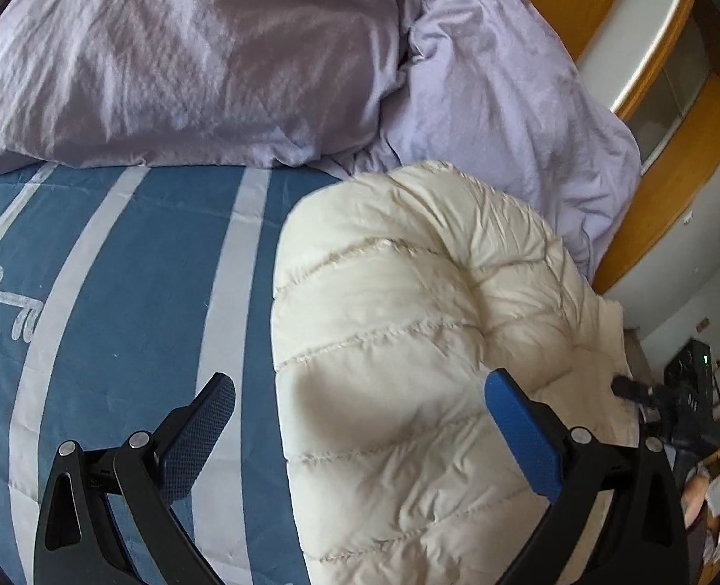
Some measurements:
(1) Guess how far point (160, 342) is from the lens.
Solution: 15.3cm.
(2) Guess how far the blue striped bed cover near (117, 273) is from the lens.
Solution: 16.2cm.
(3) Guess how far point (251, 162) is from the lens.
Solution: 28.6cm.
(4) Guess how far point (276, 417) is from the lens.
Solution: 15.9cm.
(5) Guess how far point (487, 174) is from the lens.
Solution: 32.2cm.
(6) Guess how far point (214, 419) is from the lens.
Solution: 8.8cm.
